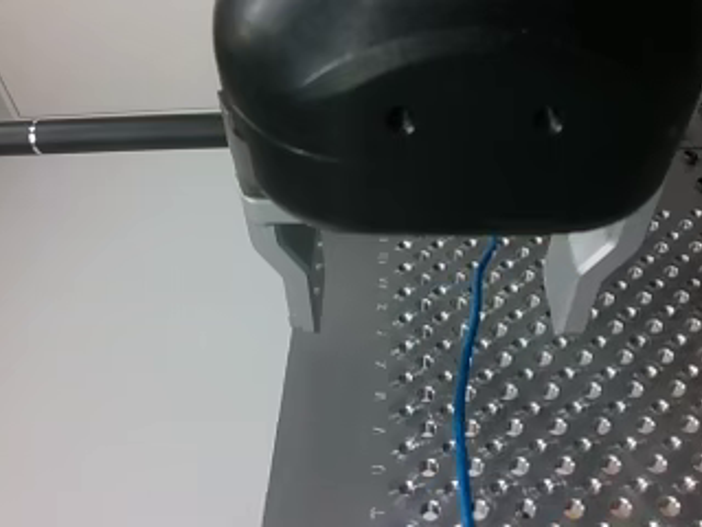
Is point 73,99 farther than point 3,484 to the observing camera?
Yes

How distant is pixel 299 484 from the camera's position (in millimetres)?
298

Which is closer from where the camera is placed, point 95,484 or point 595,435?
point 595,435

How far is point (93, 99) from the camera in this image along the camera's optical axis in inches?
71.02

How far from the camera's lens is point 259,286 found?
1.361ft

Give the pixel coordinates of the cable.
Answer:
[463, 396]

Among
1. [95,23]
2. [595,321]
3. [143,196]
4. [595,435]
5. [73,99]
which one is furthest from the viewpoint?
[73,99]

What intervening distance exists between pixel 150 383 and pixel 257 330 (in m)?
0.064

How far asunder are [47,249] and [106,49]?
1.400 metres

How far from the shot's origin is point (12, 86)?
5.871ft

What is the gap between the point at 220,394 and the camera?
0.355m

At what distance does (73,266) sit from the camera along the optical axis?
1.469 ft

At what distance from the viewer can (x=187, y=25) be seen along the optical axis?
65.00 inches

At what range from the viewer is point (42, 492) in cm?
32.4

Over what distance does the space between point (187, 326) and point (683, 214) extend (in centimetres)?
30.8

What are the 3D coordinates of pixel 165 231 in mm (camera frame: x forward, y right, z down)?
(465, -126, -22)

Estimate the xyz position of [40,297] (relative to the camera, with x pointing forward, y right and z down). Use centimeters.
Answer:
(43.0, -19.3, 2.2)

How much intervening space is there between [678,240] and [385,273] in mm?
176
